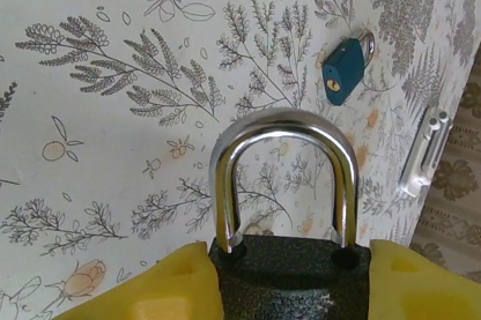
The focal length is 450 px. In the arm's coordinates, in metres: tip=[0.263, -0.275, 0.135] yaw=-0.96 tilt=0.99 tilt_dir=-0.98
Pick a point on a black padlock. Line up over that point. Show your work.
Black padlock: pixel (286, 307)
Spot straight below the gripper: (6, 127)
Gap right in the picture ~ -0.014 m (as if seen from straight overhead; perspective puts the point's pixel right of the landing spot)
Gap up in the picture ~ 0.008 m (as if seen from straight overhead; perspective puts the point's pixel below the landing spot)
Picture right, in the arm's axes = (cos(yaw), sin(yaw)) = (cos(-0.96), sin(-0.96)) = (0.574, -0.819)
Picture up, in the arm's axes = (-sin(yaw), cos(yaw)) = (0.819, 0.574)
Move = gap right * picture right + gap up * picture up = -0.014 * (0.574, -0.819) + 0.008 * (0.819, 0.574) = (-0.001, 0.016) m
Goal = tip + move = (0.263, -0.275) + (-0.001, 0.016) = (0.262, -0.259) m
Distance to move = sqrt((-0.001)**2 + 0.016**2) = 0.016 m
Lined up already (within 0.02 m)? 0.016 < 0.02, so yes
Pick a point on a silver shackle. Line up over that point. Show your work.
Silver shackle: pixel (283, 127)
Spot straight below the gripper: (6, 127)
Gap right in the picture ~ -0.004 m
Gap up in the picture ~ 0.037 m
Picture right, in the arm's axes = (cos(yaw), sin(yaw)) = (cos(-0.96), sin(-0.96)) = (0.574, -0.819)
Picture up, in the arm's axes = (-sin(yaw), cos(yaw)) = (0.819, 0.574)
Move = gap right * picture right + gap up * picture up = -0.004 * (0.574, -0.819) + 0.037 * (0.819, 0.574) = (0.028, 0.025) m
Goal = tip + move = (0.263, -0.275) + (0.028, 0.025) = (0.291, -0.250) m
Distance to move = sqrt(0.028**2 + 0.025**2) = 0.038 m
Lined up already (within 0.02 m)? 0.038 >= 0.02, so no
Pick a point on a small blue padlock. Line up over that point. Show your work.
Small blue padlock: pixel (343, 71)
Spot straight below the gripper: (6, 127)
Gap right in the picture ~ 0.211 m
Gap up in the picture ~ -0.049 m (as if seen from straight overhead; perspective puts the point's pixel above the landing spot)
Picture right, in the arm's axes = (cos(yaw), sin(yaw)) = (cos(-0.96), sin(-0.96)) = (0.574, -0.819)
Picture up, in the arm's axes = (-sin(yaw), cos(yaw)) = (0.819, 0.574)
Move = gap right * picture right + gap up * picture up = 0.211 * (0.574, -0.819) + (-0.049) * (0.819, 0.574) = (0.081, -0.201) m
Goal = tip + move = (0.263, -0.275) + (0.081, -0.201) = (0.344, -0.476) m
Distance to move = sqrt(0.081**2 + (-0.201)**2) = 0.217 m
Lined up already (within 0.02 m)? 0.217 >= 0.02, so no
